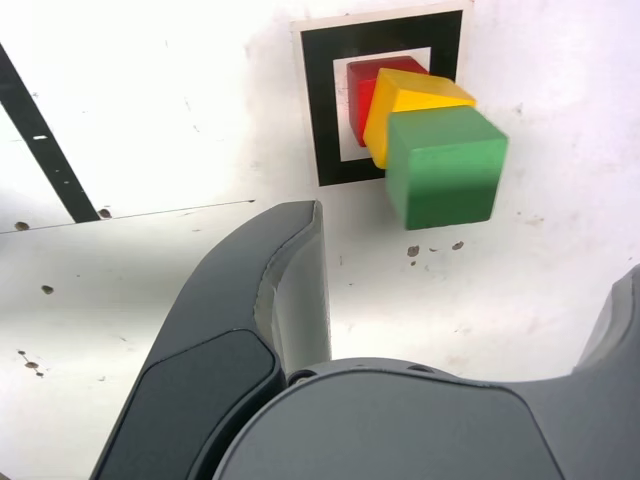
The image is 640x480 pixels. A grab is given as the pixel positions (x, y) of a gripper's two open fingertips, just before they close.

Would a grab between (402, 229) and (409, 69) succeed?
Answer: Yes

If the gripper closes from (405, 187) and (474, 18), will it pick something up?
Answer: No

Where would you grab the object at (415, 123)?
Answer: [[344, 158], [518, 141]]

